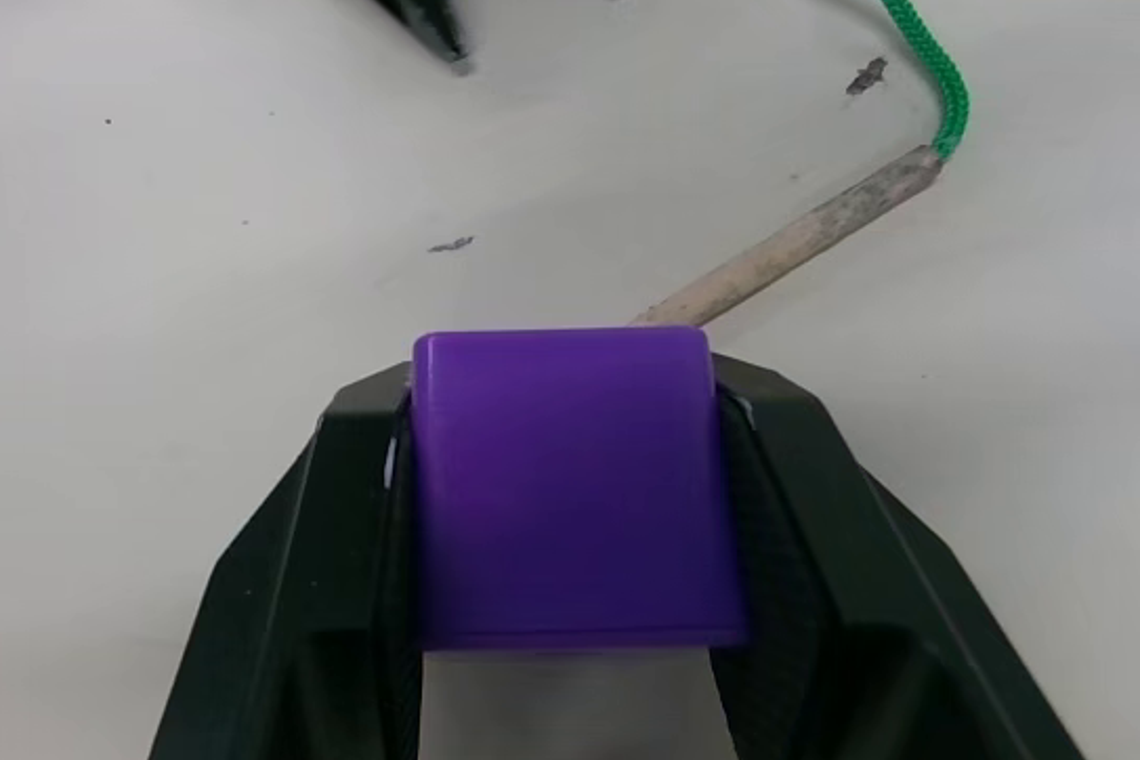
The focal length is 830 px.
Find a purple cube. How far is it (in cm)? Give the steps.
Location: (565, 481)
Edges: (572, 330), (582, 649)
Span in pixels = sqrt((582 - 572)^2 + (649 - 330)^2) = 319 px
Physical span: about 2.9 cm
Distance = focal length * physical span / span in pixels = 830 * 2.9 / 319 = 7.5 cm
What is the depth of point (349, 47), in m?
0.119
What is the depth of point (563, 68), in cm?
11.4
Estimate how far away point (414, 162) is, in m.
0.112
